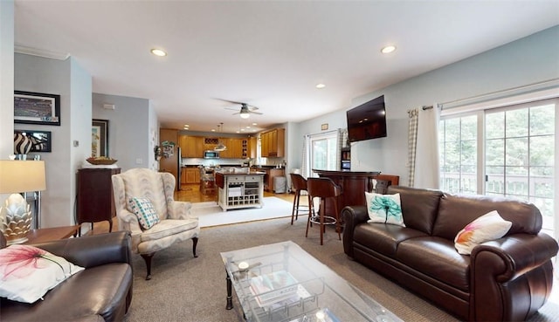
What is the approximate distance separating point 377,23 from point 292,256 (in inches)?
96.6

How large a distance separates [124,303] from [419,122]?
409cm

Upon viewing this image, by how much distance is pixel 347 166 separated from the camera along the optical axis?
5.58 meters

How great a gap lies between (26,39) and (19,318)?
309cm

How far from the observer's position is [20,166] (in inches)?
63.9

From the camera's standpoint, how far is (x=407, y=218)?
2.49 m

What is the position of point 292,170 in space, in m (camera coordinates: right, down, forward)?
(0.45, 0.34, 7.68)

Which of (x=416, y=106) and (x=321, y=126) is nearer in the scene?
(x=416, y=106)

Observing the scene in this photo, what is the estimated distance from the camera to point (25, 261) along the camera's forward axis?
4.00 ft

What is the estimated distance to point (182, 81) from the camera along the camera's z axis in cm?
373

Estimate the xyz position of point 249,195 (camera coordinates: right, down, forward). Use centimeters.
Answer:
(-73, 83, 525)

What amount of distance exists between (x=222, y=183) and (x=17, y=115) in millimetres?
3271

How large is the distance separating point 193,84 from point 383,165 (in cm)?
383

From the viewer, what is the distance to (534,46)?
2336mm

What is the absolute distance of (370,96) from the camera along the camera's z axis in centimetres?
433

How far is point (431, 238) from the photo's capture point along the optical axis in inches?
81.7

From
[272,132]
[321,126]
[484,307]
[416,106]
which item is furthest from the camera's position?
[272,132]

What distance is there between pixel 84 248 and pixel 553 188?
14.5 ft

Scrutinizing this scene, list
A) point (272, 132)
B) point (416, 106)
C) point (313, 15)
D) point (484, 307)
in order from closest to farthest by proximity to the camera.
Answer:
point (484, 307) < point (313, 15) < point (416, 106) < point (272, 132)

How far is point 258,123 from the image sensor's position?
317 inches

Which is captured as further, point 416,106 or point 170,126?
point 170,126

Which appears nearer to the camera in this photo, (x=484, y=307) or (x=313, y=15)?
(x=484, y=307)

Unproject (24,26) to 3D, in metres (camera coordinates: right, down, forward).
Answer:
(-2.65, -1.40, 2.24)
